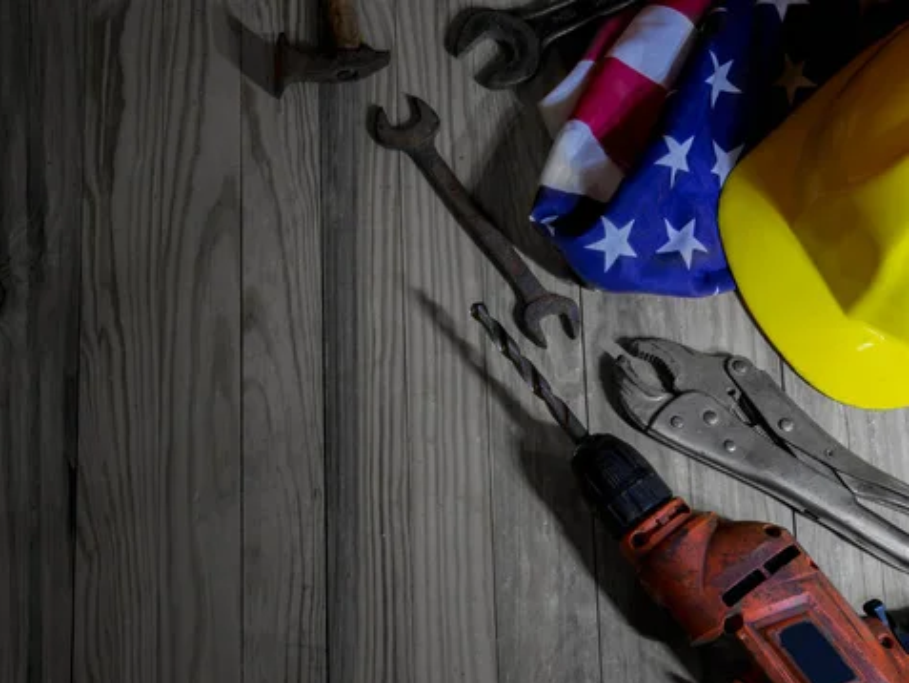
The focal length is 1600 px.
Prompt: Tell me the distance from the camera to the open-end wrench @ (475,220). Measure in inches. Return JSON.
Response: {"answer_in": 34.3}

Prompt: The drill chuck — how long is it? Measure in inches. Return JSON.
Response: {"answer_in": 2.0}

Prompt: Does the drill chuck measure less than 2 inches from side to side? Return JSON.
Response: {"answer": true}

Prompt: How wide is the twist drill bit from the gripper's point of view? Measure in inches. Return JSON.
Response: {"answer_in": 0.3}

